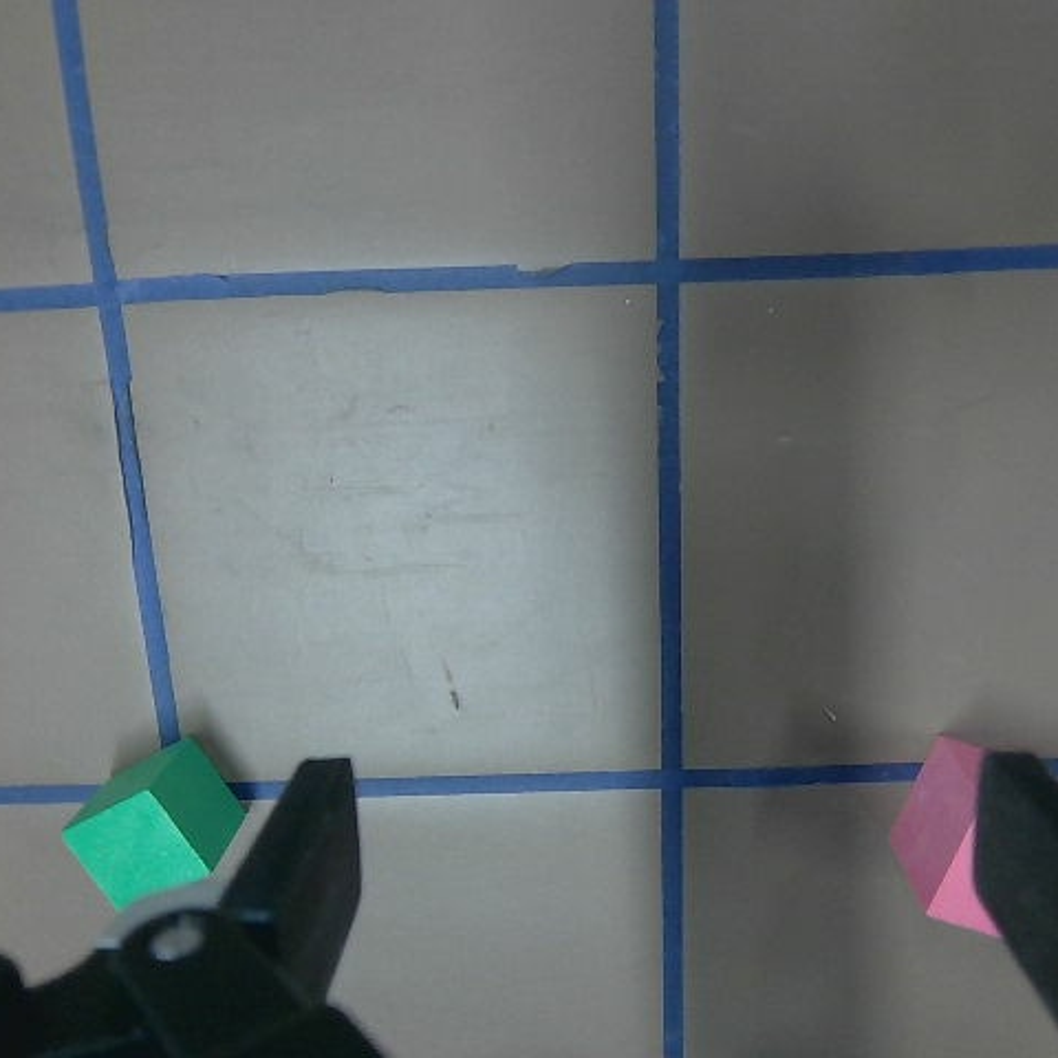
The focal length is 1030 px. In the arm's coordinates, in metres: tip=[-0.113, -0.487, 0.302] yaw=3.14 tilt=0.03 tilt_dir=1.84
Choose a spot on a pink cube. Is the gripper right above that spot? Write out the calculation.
Pink cube: at (933, 836)
Spot straight below the gripper: (625, 451)
Offset right in the picture ≈ 0.134 m
Offset up in the picture ≈ -0.171 m
Picture right, in the arm's axes = (cos(yaw), sin(yaw)) = (cos(3.14), sin(3.14)) = (-1.000, 0.002)
Picture up, in the arm's axes = (-sin(yaw), cos(yaw)) = (-0.002, -1.000)
Move = offset right * picture right + offset up * picture up = 0.134 * (-1.000, 0.002) + (-0.171) * (-0.002, -1.000) = (-0.134, 0.171) m
New position = tip + move = (-0.113, -0.487) + (-0.134, 0.171) = (-0.247, -0.316) m
Length of the move = sqrt((-0.134)^2 + 0.171^2) = 0.217 m
Lined up (within 0.02 m)? 0.217 >= 0.02, so no
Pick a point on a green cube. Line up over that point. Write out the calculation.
Green cube: at (155, 832)
Spot straight below the gripper: (625, 451)
Offset right in the picture ≈ -0.208 m
Offset up in the picture ≈ -0.157 m
Picture right, in the arm's axes = (cos(yaw), sin(yaw)) = (cos(3.14), sin(3.14)) = (-1.000, 0.002)
Picture up, in the arm's axes = (-sin(yaw), cos(yaw)) = (-0.002, -1.000)
Move = offset right * picture right + offset up * picture up = -0.208 * (-1.000, 0.002) + (-0.157) * (-0.002, -1.000) = (0.208, 0.157) m
New position = tip + move = (-0.113, -0.487) + (0.208, 0.157) = (0.095, -0.330) m
Length of the move = sqrt(0.208^2 + 0.157^2) = 0.261 m
Lined up to begin with (within 0.02 m)? 0.261 >= 0.02, so no
